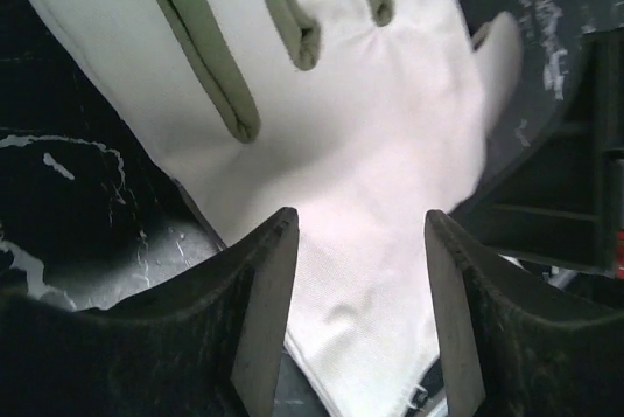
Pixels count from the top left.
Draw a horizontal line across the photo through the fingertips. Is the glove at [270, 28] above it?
Yep.
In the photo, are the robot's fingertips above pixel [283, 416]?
Yep.
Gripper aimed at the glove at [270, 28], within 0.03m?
nope
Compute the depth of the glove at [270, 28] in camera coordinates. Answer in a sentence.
It's about 0.173m away.
